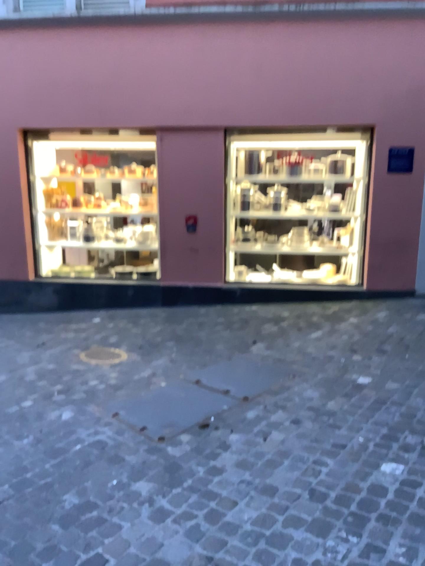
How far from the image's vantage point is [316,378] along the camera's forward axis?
11.3 ft

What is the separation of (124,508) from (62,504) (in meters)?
0.29

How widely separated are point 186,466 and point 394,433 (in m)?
1.13

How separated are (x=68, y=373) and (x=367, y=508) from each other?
8.68ft

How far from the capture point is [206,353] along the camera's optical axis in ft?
13.8

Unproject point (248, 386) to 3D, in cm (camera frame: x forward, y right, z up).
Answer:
(338, 26, -79)

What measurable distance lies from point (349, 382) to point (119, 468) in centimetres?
173

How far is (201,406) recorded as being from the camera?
10.2 ft

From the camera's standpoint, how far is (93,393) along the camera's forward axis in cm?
340

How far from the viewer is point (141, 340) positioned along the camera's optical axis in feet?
15.6

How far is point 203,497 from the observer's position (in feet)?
6.87

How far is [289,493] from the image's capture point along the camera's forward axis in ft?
6.82

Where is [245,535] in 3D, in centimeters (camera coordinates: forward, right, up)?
(182, 13, -99)

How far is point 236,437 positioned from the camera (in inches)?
104

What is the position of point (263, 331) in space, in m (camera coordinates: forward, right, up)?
(4.80, 0.52, -0.56)

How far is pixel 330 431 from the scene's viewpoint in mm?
2627
